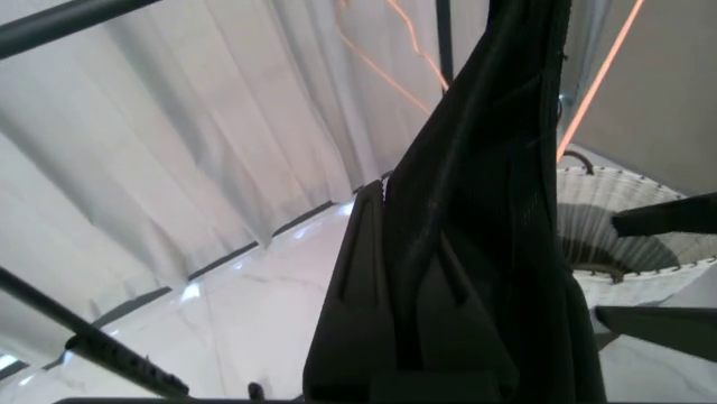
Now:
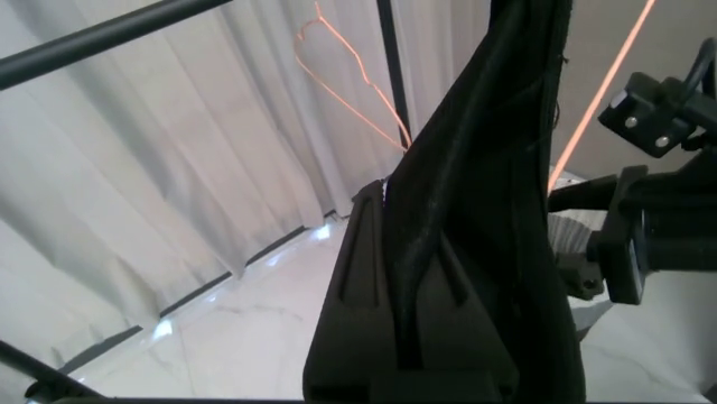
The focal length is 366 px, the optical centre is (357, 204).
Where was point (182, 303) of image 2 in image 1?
[209, 268]
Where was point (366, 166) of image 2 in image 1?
[399, 142]
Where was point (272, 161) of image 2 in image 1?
[304, 132]
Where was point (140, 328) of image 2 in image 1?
[170, 289]
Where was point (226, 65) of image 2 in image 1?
[263, 31]
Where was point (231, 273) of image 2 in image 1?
[257, 243]
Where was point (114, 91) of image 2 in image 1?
[151, 53]
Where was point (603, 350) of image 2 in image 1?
[639, 353]
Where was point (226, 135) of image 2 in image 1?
[260, 103]
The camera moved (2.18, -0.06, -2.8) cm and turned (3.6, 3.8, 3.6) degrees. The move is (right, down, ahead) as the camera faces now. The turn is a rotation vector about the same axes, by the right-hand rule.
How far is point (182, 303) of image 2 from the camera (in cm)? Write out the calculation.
Same point in image 1: (209, 268)
Lens distortion: small
Corrected for the turn = (209, 268) rotated by (-3.6, -3.8, -3.6) degrees = (183, 305)
Parallax in y = 305 - 303 = 2 px, too small to triangulate
Depth by eye ≈ 153.9 cm
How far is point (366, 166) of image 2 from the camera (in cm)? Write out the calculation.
Same point in image 1: (399, 142)
Lens distortion: small
Corrected for the turn = (399, 142) rotated by (-3.6, -3.8, -3.6) degrees = (371, 164)
Parallax in x = 371 - 366 = 5 px, too small to triangulate
Depth by eye ≈ 171.3 cm
